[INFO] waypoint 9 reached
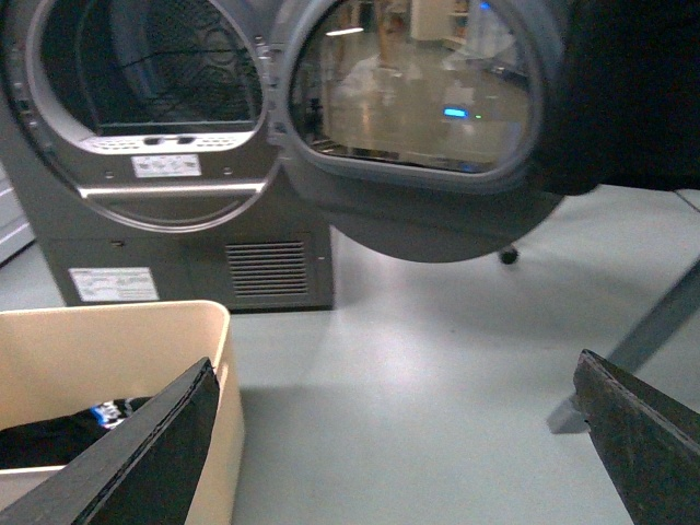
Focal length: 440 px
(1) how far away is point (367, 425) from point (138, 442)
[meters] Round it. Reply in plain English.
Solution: I get 0.72 meters.
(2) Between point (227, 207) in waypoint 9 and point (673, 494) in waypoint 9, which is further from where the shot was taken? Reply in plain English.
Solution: It's point (227, 207) in waypoint 9.
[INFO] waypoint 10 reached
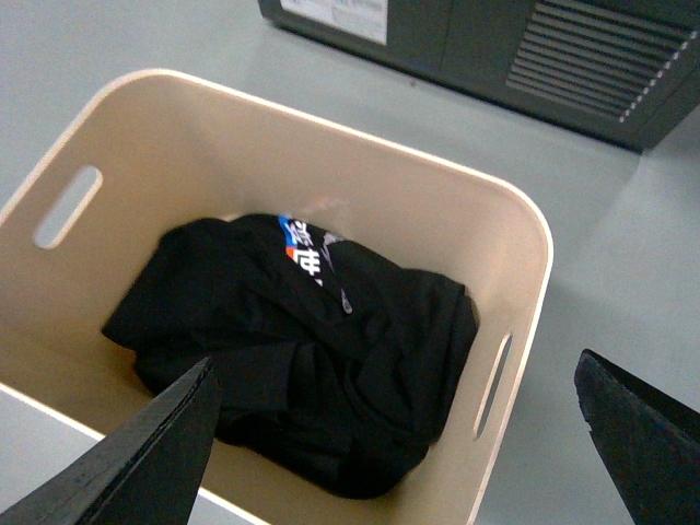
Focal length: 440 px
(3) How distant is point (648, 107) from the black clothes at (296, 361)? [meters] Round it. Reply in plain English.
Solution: About 0.49 meters, straight-line.
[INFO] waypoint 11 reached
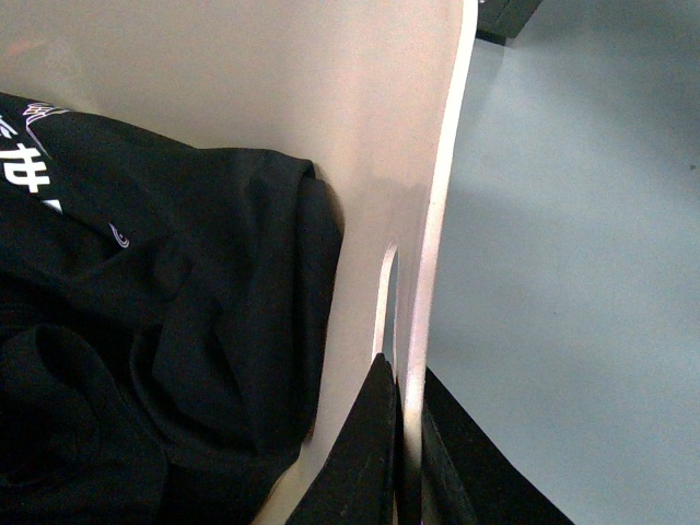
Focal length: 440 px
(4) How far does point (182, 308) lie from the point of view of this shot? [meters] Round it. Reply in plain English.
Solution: It's 0.21 meters away.
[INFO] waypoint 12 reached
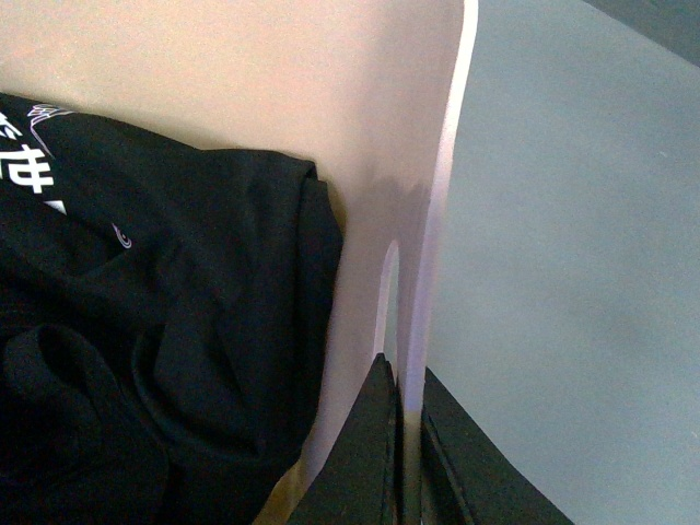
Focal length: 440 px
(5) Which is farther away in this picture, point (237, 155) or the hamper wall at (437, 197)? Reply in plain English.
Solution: My answer is point (237, 155).
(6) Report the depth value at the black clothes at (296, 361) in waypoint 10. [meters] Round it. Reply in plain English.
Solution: Estimated at 0.39 meters.
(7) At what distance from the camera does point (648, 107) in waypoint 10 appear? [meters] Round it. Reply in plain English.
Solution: I'd say 0.50 meters.
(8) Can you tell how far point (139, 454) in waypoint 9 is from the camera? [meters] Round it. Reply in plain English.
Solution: Depth: 0.07 meters.
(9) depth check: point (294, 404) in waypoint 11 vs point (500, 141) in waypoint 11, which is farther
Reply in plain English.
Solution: It would be point (500, 141) in waypoint 11.
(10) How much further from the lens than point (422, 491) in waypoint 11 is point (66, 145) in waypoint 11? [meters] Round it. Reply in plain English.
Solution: 0.14 meters behind.
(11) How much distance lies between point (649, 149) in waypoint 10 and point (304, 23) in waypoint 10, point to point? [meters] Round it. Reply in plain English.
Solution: Roughly 0.50 meters.
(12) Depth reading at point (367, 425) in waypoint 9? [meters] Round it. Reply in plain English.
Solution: That's 0.74 meters.
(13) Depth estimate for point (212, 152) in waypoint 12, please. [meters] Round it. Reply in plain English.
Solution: 0.23 meters, roughly.
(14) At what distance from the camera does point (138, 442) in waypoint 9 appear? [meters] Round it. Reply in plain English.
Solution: That's 0.07 meters.
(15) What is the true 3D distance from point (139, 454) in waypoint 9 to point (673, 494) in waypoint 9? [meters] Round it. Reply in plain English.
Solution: They're about 0.09 meters apart.
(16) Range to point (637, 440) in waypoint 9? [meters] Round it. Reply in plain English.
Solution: About 0.08 meters.
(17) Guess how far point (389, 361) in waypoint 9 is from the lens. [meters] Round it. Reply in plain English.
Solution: I'd estimate 0.87 meters.
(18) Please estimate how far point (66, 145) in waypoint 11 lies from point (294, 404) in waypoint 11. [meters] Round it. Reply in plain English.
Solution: approx 0.17 meters
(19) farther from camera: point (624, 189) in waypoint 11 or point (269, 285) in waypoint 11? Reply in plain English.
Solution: My answer is point (624, 189) in waypoint 11.
